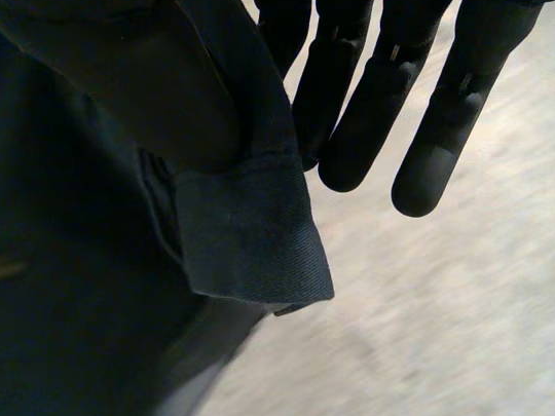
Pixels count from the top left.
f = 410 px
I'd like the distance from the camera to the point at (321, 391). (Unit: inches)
Approx. 19.4 inches
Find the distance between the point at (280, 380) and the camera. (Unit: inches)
Approx. 19.5 inches
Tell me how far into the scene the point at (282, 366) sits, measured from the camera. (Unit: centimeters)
Approx. 49.9 centimeters
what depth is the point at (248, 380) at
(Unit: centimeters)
Approx. 49.7 centimeters
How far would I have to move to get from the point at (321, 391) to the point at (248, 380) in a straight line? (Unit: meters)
Approx. 0.090 meters
